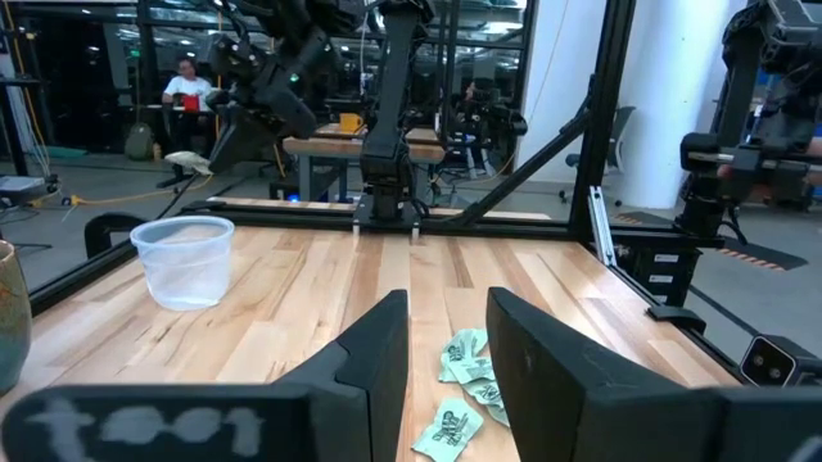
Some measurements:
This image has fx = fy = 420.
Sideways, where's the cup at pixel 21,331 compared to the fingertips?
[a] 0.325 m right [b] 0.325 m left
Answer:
b
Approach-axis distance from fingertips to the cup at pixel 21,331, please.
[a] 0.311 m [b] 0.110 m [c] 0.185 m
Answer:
c
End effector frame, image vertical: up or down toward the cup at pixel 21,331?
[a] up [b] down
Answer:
b
